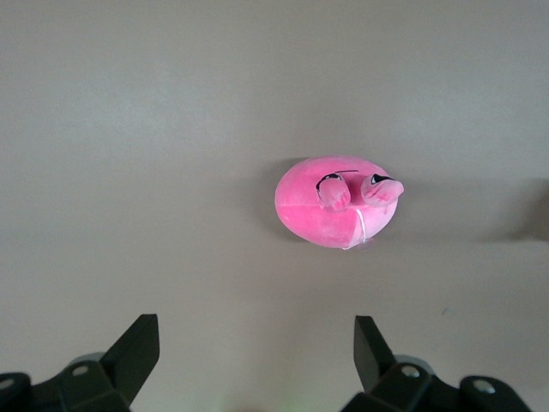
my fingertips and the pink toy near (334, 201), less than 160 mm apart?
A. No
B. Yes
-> A.
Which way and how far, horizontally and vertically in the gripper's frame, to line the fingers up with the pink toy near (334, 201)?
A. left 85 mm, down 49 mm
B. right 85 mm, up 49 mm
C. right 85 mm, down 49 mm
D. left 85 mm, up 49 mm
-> B.
